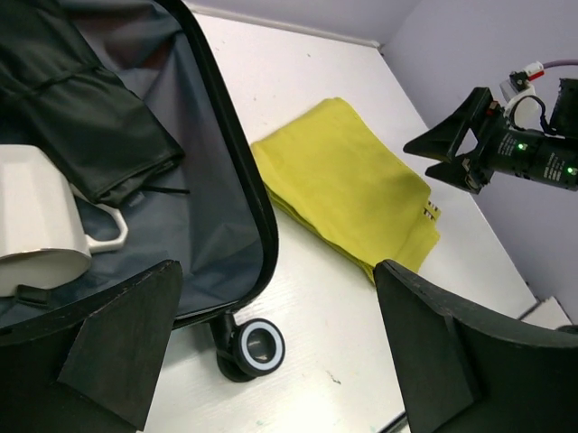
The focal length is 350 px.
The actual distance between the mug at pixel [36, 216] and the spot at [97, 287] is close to 8.0 cm.
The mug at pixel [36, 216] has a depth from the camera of 27.0 cm.
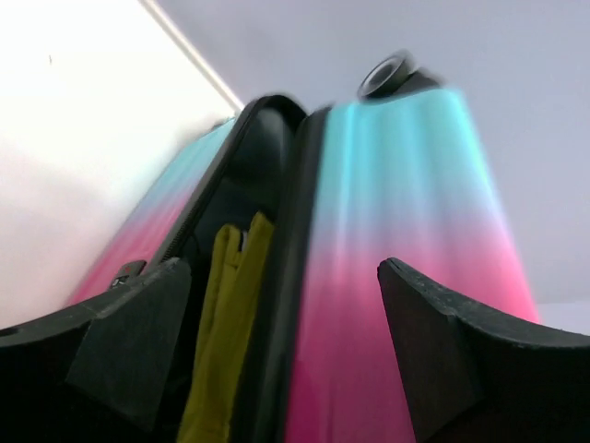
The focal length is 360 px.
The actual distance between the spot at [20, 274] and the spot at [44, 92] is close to 14.1 cm.
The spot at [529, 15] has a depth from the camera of 36.0 cm.
